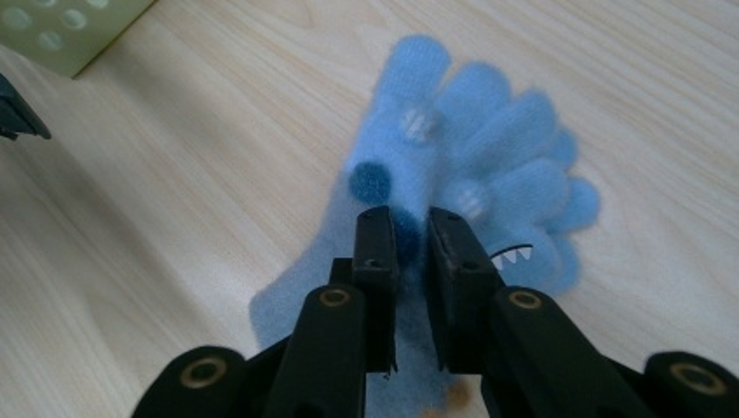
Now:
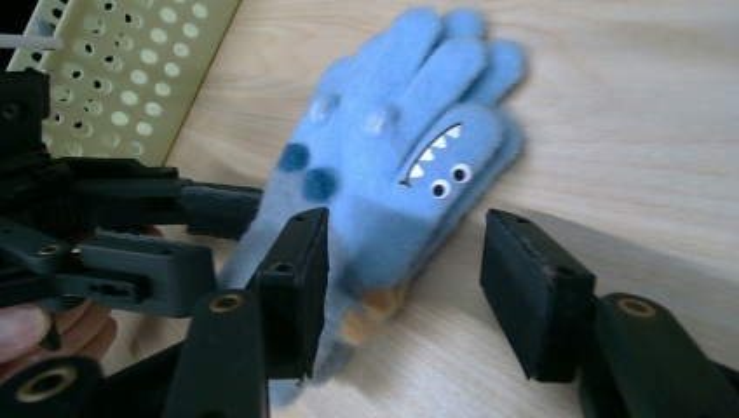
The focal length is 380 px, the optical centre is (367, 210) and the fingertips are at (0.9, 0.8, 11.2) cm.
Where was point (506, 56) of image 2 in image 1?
[583, 195]
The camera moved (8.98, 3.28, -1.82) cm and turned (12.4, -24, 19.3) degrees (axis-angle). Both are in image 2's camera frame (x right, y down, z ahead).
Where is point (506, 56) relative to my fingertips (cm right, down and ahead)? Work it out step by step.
Same point in image 1: (583, 195)
Lens distortion: small
Without the rotation = (583, 195) rotated by (-12.4, 24, -19.3) degrees = (862, 152)
Shift in x = 862 - 506 = 356 px
Pixels from centre = 862 - 367 = 495 px
Depth = (focal length * move right - pixels from centre * move ahead) / shift = (380 * 8.98 - 495 * (-1.82)) / 356 = (3412.4 - (-900.9)) / 356 = 4313.3 / 356 = 12.1 cm
Right of the camera = (x - centre x) * depth / focal length = (506 - 367) * 12.1 / 380 = 4.4 cm
Down from the camera = (y - centre y) * depth / focal length = (56 - 210) * 12.1 / 380 = -4.9 cm
From the fingertips = (right, down, depth) - fingertips = (4.4, -4.9, 12.1) - (0.9, 0.8, 11.2) = (3.5, -5.7, 0.9) cm
If I closed now, would that point be between the fingertips? no
